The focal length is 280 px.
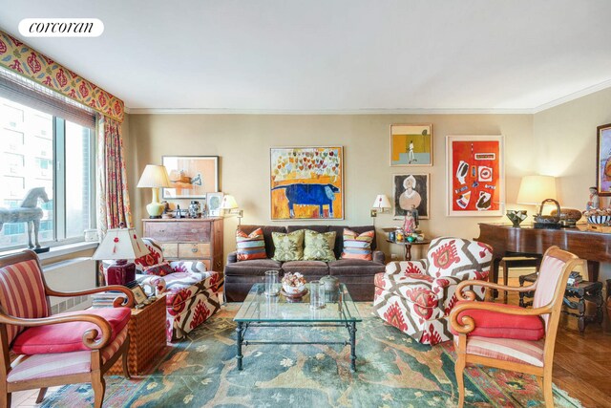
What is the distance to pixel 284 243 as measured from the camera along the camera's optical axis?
13.5 feet

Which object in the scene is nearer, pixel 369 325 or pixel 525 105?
pixel 369 325

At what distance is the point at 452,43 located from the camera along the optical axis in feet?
9.00

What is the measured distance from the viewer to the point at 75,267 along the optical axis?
3.22m

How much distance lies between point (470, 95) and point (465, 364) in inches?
146

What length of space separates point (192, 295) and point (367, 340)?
70.3 inches

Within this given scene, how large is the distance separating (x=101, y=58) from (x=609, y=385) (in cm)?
532

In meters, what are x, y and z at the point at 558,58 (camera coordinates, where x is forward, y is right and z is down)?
(3.07, 2.74, -1.57)

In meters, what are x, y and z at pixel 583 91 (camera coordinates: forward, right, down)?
(3.96, 3.89, -1.58)

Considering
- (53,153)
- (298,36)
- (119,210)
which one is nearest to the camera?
(298,36)

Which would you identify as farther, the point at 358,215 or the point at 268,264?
the point at 358,215

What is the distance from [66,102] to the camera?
11.4ft

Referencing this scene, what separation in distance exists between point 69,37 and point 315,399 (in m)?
3.67

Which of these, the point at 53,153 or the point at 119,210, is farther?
the point at 119,210

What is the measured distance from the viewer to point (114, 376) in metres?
2.15

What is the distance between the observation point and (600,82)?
12.2 ft

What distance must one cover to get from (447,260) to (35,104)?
471 centimetres

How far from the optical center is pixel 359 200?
4.71 meters

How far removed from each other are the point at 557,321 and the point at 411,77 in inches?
114

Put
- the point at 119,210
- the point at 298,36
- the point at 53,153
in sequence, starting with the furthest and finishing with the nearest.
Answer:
the point at 119,210
the point at 53,153
the point at 298,36

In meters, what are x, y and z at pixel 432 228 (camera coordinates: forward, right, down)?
(4.77, 2.15, 0.42)

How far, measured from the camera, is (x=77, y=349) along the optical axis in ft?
5.38

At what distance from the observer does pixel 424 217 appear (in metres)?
4.73
